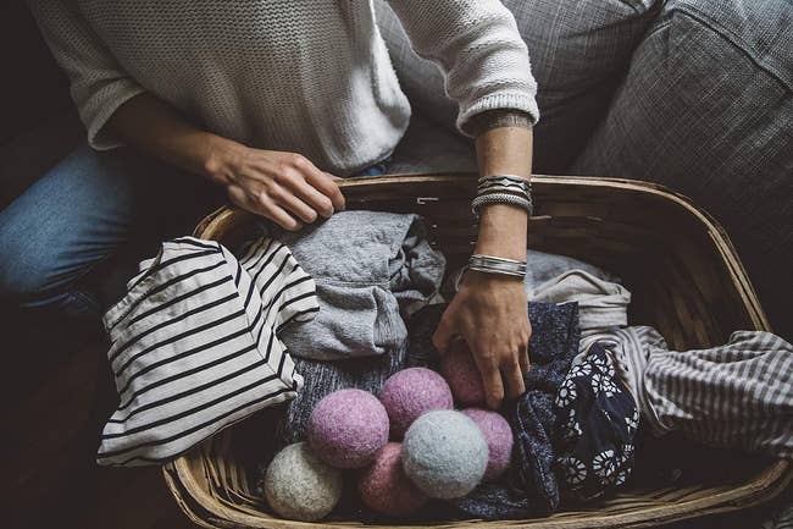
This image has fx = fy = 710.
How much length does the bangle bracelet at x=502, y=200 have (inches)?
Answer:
Around 2.3 inches long.
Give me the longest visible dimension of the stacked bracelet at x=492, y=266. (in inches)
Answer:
Estimated 2.4 inches.
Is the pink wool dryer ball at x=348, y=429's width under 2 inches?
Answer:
no
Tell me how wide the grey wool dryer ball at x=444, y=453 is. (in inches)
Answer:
3.0 inches wide.
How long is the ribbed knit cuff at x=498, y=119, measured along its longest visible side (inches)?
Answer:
I make the ribbed knit cuff at x=498, y=119 about 3.1 inches.
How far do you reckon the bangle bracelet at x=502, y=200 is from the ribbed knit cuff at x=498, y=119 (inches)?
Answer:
It's about 3.3 inches.
